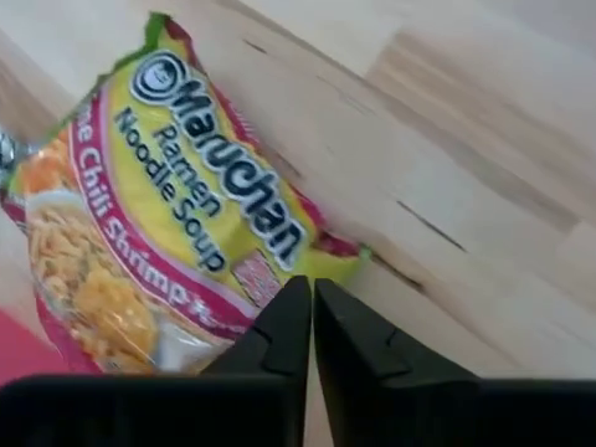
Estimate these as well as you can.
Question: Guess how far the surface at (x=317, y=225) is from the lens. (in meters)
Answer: 0.14 m from the camera.

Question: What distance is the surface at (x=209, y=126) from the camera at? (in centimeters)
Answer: Its depth is about 14 cm.

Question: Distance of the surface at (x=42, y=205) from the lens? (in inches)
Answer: Looks like 6 in.

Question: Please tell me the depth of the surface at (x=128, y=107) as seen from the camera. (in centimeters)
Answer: Around 14 cm.

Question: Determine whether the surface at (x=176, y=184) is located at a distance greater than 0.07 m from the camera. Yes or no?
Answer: Yes

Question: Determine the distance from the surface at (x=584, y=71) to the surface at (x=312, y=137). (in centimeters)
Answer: About 10 cm, straight-line.

